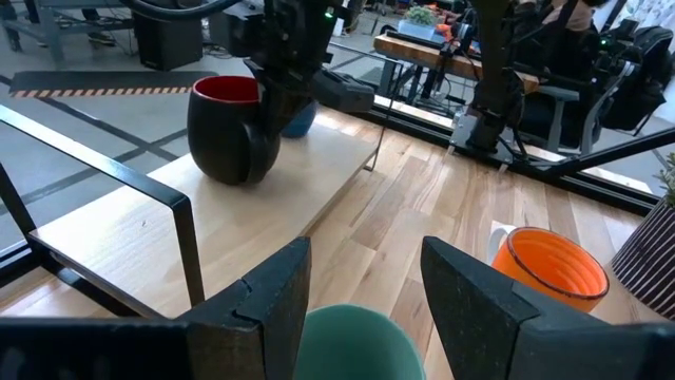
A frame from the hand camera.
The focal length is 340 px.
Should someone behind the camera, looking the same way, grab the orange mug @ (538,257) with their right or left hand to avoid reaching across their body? right
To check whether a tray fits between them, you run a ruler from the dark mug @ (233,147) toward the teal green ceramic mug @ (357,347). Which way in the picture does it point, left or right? right
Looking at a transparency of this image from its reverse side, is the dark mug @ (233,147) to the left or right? right
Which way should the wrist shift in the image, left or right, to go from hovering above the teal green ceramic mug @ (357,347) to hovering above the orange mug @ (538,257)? right
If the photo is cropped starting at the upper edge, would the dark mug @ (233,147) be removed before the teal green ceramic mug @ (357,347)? yes
